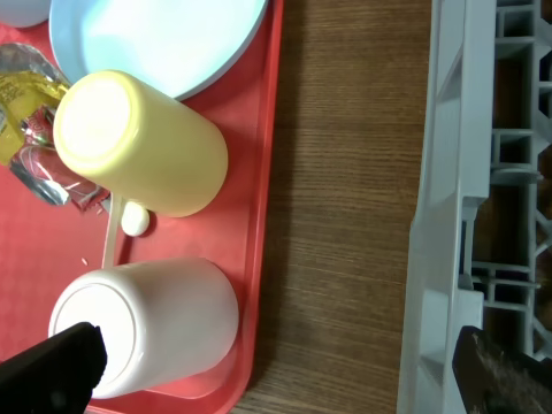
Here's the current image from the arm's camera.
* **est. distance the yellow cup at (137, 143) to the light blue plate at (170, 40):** 13.9cm
